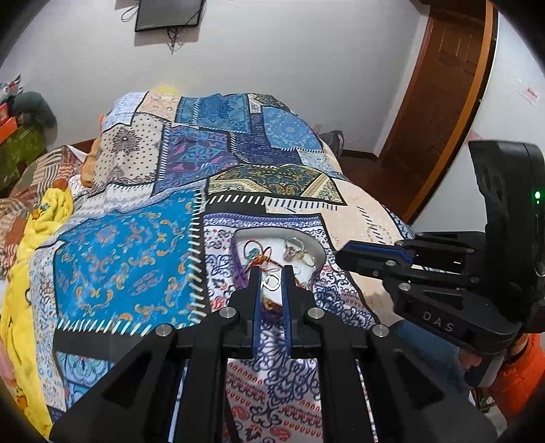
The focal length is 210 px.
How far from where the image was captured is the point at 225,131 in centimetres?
59.8

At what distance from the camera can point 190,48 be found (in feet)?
2.930

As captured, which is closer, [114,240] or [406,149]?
[114,240]

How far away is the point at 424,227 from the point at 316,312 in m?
1.312

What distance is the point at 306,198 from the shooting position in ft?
1.077

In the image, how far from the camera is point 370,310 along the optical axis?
20.2 cm

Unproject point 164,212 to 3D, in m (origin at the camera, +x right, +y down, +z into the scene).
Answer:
(-0.146, -0.010, 0.254)

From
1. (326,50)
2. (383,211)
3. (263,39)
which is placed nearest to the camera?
(383,211)

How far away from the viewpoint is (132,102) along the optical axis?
0.483 m

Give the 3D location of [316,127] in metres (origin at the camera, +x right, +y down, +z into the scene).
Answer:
(0.380, -0.799, 1.672)

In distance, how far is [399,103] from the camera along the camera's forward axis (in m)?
1.585

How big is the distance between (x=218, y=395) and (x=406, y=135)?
2193mm

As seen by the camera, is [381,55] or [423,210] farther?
[381,55]

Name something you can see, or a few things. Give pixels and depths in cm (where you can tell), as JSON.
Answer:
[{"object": "patchwork bedspread", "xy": [136, 259], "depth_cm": 19.6}, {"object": "red thread bracelet", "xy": [261, 254]}, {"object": "wooden door", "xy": [439, 85]}, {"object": "heart-shaped metal tray", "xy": [315, 247], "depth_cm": 22.7}, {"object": "small silver ring", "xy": [271, 281]}, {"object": "yellow blanket", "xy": [41, 218]}]

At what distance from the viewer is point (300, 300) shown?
0.092 metres

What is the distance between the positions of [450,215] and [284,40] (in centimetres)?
149.5

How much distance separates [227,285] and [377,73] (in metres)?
2.039

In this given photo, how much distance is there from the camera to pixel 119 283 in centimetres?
16.9
